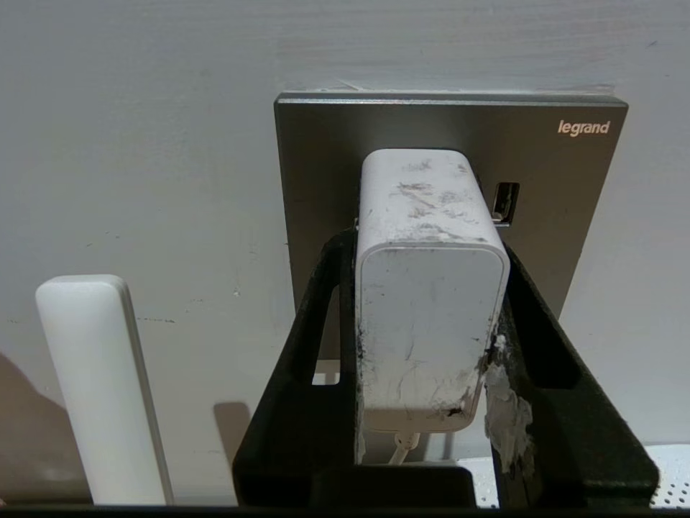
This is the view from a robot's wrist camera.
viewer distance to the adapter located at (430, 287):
89 millimeters
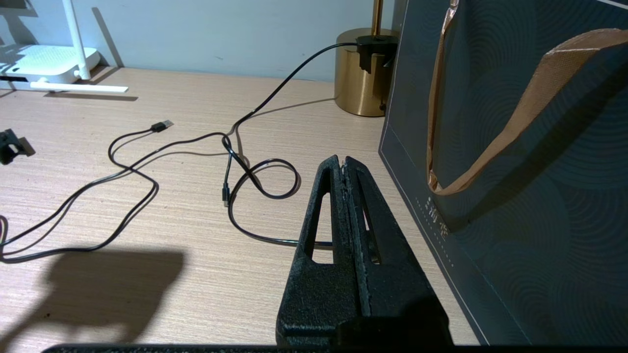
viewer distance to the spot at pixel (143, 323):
292 millimeters
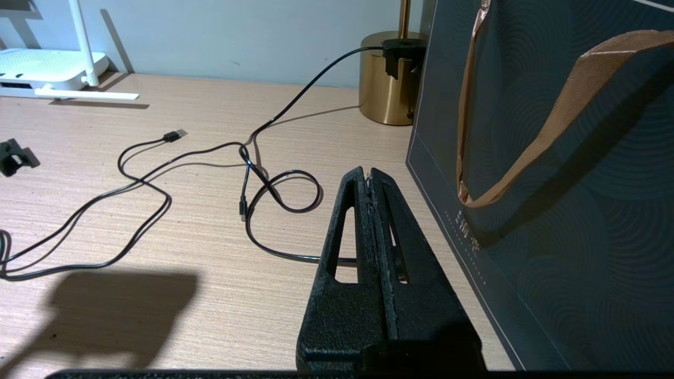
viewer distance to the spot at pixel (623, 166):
173 millimeters
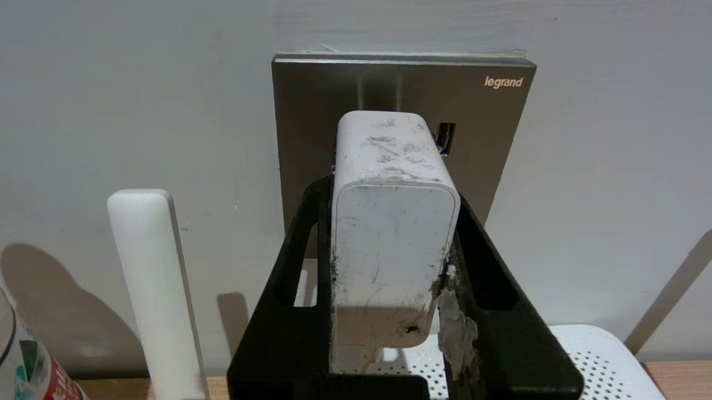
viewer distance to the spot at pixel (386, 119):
118 millimeters
